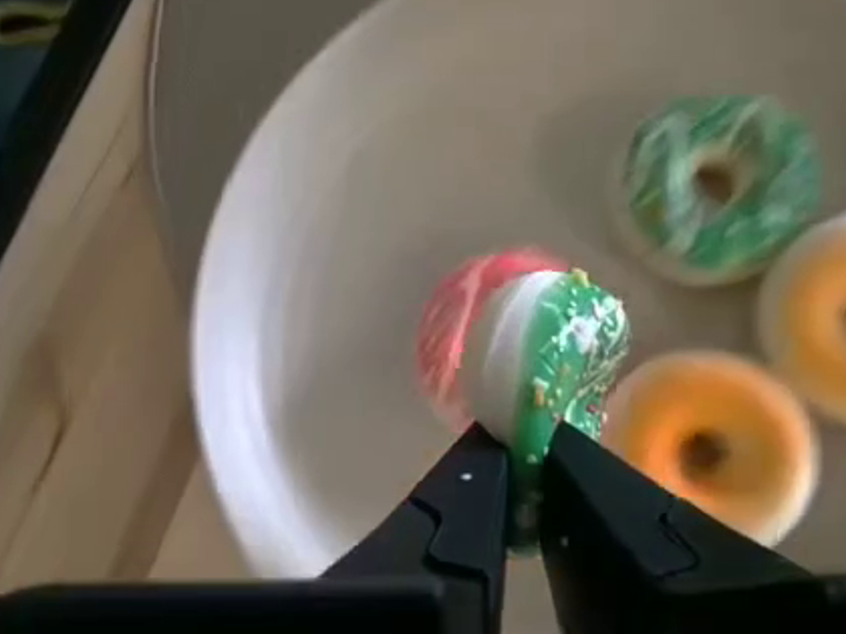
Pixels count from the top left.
Horizontally, relative to the green donut seen at (722, 160), is the pink-iced donut seen at (488, 270) left or right in the picture? Left.
Gripper should back off from the pink-iced donut seen at (488, 270). Down or up in the image? Down.
To land on the green donut seen at (722, 160), should the pink-iced donut seen at (488, 270) move up or down on screen? Up.
If the gripper moves 10 cm forward, will its fingertips overshoot the pink-iced donut seen at (488, 270)? True or false? True.
